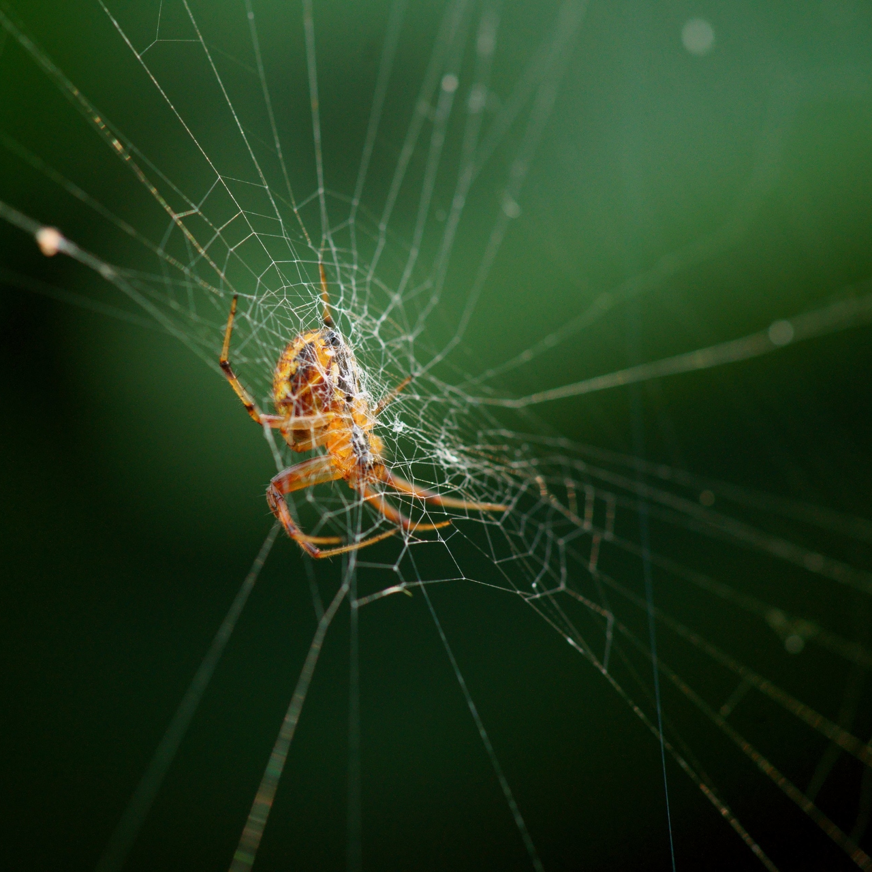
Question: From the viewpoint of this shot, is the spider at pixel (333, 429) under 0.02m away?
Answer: no

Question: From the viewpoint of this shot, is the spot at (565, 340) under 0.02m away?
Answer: no

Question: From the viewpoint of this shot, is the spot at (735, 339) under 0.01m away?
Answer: no

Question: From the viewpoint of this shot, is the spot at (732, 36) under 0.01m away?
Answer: no

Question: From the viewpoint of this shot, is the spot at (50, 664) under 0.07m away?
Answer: yes

